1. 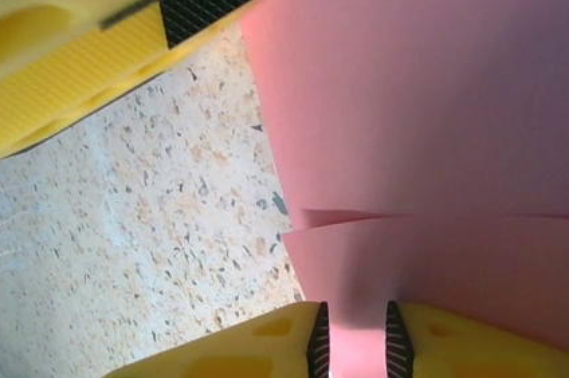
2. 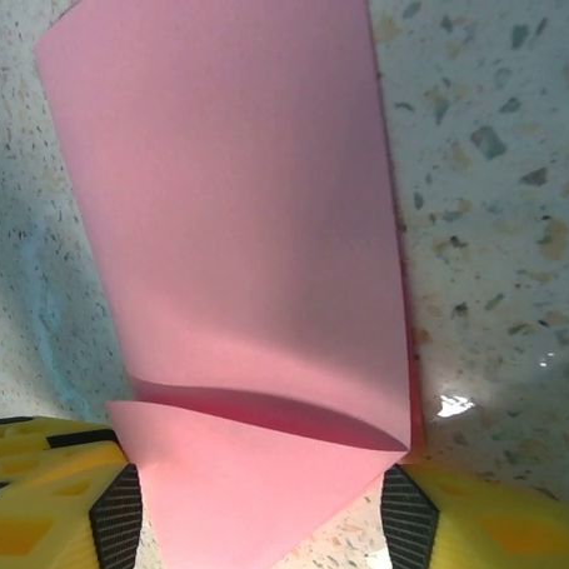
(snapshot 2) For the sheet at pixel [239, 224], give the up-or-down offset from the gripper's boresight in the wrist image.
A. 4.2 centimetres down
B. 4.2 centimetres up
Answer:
B. 4.2 centimetres up
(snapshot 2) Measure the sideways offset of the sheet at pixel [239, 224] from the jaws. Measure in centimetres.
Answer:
0.5 centimetres to the left
